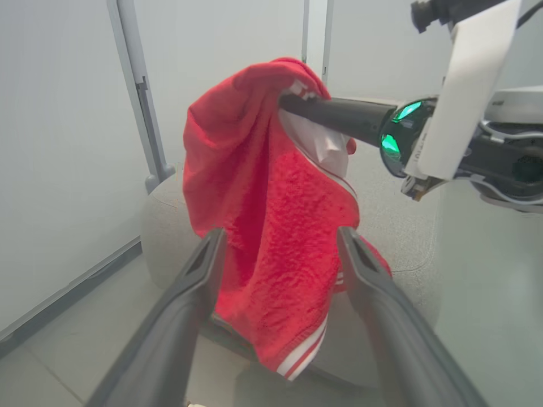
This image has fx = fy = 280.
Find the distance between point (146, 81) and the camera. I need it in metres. The camera is 0.772m from point (146, 81).
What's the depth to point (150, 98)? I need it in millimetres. Looks like 793mm.
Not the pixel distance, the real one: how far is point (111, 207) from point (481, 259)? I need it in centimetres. About 110.4cm, straight-line.
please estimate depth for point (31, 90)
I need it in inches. The depth is 21.5in.
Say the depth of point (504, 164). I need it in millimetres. Estimated at 141mm.
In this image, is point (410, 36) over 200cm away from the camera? No
